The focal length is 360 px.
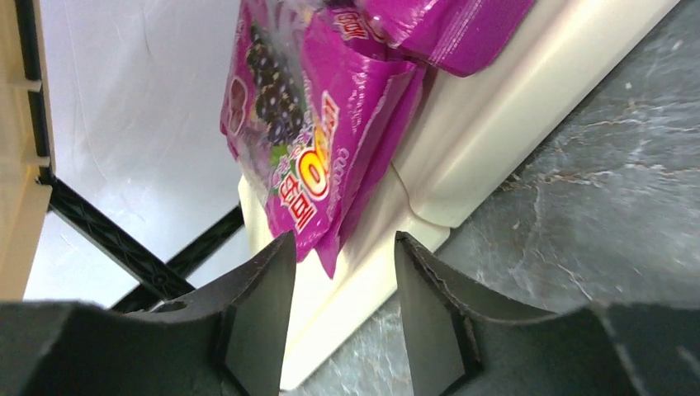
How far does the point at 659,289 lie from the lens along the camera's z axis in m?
0.113

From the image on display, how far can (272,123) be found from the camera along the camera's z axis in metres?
0.216

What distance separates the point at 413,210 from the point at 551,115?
70mm

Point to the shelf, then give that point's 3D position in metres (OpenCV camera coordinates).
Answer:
(462, 148), at (0.048, -0.021, 0.150)

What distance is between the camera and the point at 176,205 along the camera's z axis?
47.0cm

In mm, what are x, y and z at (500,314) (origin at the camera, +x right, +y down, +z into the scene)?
(29, 22, 68)

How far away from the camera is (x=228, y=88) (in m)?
0.255

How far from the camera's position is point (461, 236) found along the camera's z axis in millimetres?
182

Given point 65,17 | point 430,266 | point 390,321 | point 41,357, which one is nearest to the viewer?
point 41,357

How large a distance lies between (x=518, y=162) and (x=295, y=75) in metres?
0.118

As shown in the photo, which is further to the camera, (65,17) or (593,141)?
(65,17)

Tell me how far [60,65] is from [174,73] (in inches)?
4.40

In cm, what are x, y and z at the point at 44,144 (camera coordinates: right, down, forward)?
(-27.7, -5.0, 32.2)

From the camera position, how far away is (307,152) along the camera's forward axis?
0.194m

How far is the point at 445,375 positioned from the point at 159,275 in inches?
13.46

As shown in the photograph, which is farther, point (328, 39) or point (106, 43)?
point (106, 43)

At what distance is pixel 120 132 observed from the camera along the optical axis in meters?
0.422

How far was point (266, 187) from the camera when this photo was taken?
8.84 inches

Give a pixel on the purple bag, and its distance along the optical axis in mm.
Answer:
(306, 165), 193 mm
